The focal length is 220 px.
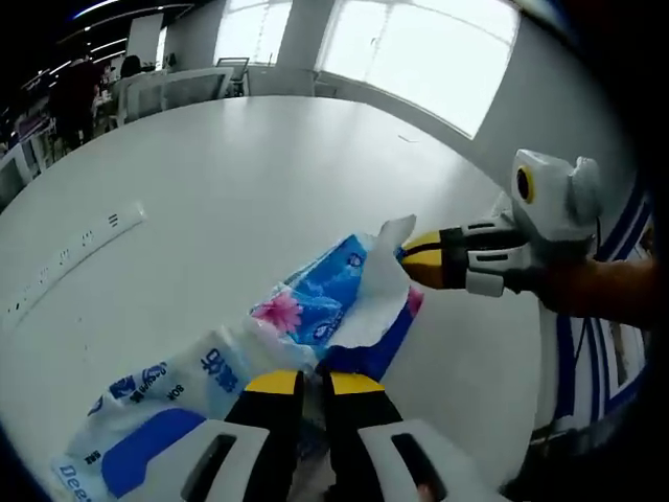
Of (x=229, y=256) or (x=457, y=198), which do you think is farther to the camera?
(x=457, y=198)

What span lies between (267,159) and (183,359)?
0.32 meters

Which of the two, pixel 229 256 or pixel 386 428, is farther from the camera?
pixel 229 256

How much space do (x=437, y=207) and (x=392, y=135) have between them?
0.45 meters

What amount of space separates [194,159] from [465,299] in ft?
1.48

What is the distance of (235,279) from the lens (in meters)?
0.18

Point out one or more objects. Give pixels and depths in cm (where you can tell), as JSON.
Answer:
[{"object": "white power strip", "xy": [73, 256]}, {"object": "white table", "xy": [209, 178], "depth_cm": 26.5}, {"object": "blue tissue pack", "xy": [324, 303], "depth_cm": 14.0}]

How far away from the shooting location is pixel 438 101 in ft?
4.50

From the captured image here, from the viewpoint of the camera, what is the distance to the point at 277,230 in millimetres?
231

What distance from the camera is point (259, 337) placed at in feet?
0.41

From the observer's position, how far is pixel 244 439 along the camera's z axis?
5.0 centimetres

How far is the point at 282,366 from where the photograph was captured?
0.11 meters

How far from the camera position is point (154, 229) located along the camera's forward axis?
0.631 feet

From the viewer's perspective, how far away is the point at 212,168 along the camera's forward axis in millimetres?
282

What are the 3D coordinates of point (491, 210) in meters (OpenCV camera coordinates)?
(0.496, -0.162, 0.498)

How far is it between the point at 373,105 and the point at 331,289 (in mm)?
2331

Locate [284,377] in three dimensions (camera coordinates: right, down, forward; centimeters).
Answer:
(-1.8, 5.4, 9.7)

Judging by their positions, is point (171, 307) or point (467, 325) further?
point (467, 325)
